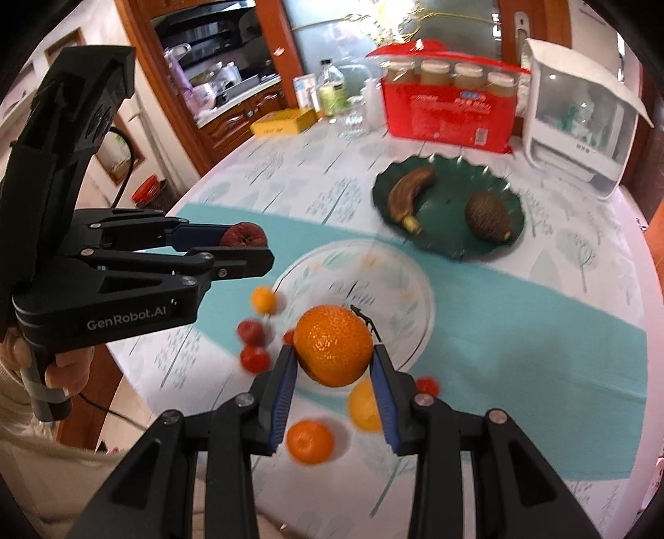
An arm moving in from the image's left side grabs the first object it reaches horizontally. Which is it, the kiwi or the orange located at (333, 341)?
the orange
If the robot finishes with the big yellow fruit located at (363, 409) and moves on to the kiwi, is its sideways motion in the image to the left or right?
right
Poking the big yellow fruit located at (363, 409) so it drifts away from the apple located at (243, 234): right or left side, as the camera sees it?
left
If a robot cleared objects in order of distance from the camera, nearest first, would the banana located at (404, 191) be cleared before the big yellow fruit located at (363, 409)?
no
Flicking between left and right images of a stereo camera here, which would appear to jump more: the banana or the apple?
the apple
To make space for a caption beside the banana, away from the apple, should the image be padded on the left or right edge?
right
